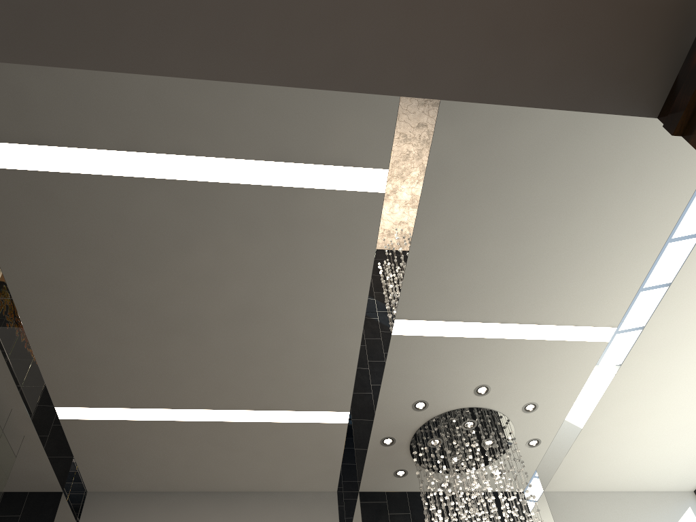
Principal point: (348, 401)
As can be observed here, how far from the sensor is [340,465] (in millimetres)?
7464

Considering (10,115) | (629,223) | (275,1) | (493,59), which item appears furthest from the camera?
(629,223)

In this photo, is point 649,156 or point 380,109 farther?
point 649,156

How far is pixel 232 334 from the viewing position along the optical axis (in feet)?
18.9

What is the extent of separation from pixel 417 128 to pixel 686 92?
138 inches

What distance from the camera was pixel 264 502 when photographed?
7.66 m

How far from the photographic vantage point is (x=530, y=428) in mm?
7184

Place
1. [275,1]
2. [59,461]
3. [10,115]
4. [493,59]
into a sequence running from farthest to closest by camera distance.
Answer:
[59,461] > [10,115] > [493,59] > [275,1]

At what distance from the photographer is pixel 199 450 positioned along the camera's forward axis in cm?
705

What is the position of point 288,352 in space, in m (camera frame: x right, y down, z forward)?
(-0.61, -0.50, 5.98)

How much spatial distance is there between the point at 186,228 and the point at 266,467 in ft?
11.2

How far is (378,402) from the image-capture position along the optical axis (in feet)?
21.7

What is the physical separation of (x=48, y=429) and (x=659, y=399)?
707 centimetres

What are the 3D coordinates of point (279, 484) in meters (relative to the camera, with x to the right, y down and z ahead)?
(-0.90, 1.09, 7.69)

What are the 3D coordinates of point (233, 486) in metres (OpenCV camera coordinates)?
(-1.49, 1.11, 7.65)

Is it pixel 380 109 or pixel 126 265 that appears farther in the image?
pixel 126 265

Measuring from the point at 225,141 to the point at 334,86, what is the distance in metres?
3.52

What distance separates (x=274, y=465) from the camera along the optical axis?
24.2 ft

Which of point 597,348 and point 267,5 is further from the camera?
point 597,348

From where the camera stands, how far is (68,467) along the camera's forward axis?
711 cm

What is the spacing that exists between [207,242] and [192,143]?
2.77 ft

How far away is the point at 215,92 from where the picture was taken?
13.5 ft

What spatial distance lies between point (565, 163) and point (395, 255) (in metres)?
1.54
